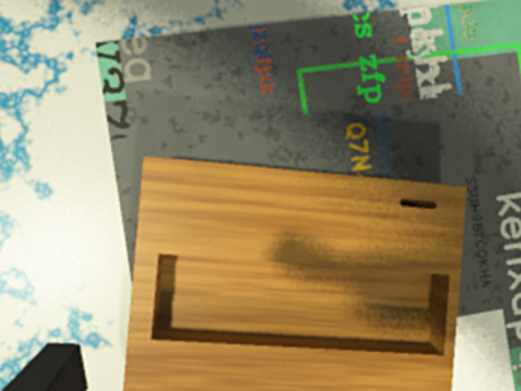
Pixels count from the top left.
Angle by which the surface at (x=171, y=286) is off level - 0°
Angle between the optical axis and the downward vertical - 5°
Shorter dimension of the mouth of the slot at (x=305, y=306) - 0.05 meters
